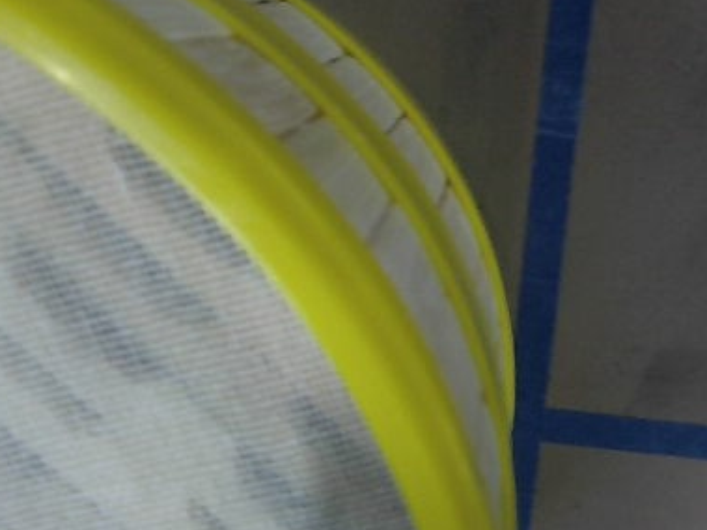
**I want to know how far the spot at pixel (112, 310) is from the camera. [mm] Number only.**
139

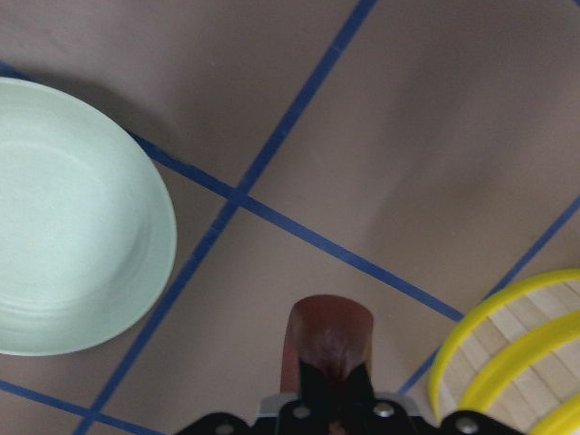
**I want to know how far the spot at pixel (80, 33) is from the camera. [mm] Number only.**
266

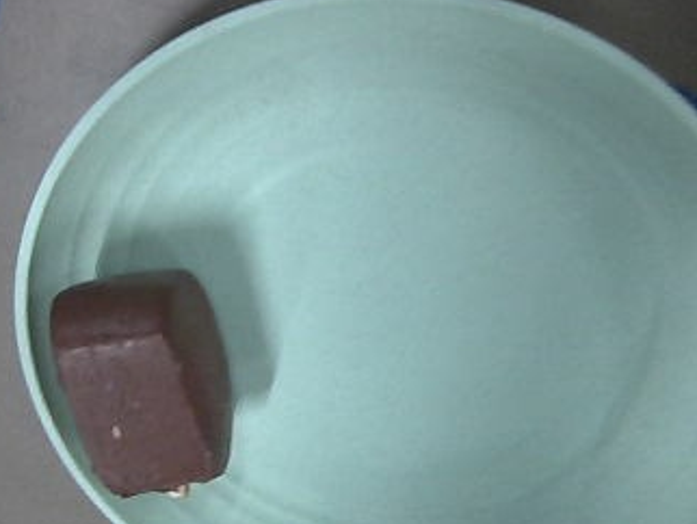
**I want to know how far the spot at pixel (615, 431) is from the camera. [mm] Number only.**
288

